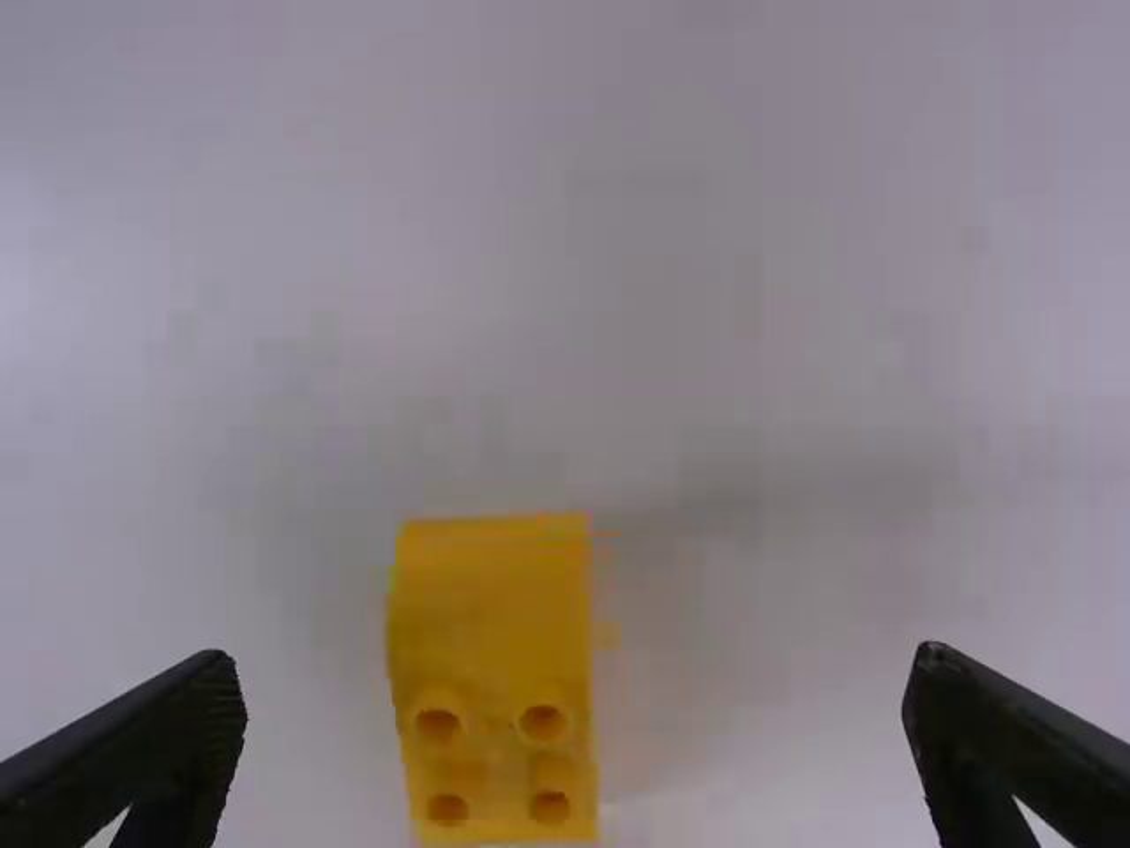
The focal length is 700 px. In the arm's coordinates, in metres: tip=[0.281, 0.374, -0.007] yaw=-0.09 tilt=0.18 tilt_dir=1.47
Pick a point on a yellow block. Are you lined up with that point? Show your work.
Yellow block: at (497, 681)
Where the gripper would land: (572, 663)
Offset right in the picture ≈ -0.011 m
Offset up in the picture ≈ -0.003 m
Picture right, in the arm's axes = (cos(yaw), sin(yaw)) = (cos(-0.09), sin(-0.09)) = (0.996, -0.090)
Picture up, in the arm's axes = (-sin(yaw), cos(yaw)) = (0.090, 0.996)
Move = offset right × picture right + offset up × picture up = -0.011 × (0.996, -0.090) + (-0.003) × (0.090, 0.996) = (-0.011, -0.002) m
Target = tip + move = (0.281, 0.374) + (-0.011, -0.002) = (0.270, 0.372) m
Distance to move = √((-0.011)² + (-0.002)²) = 0.011 m
Lined up (within 0.02 m)? 0.011 < 0.02, so yes
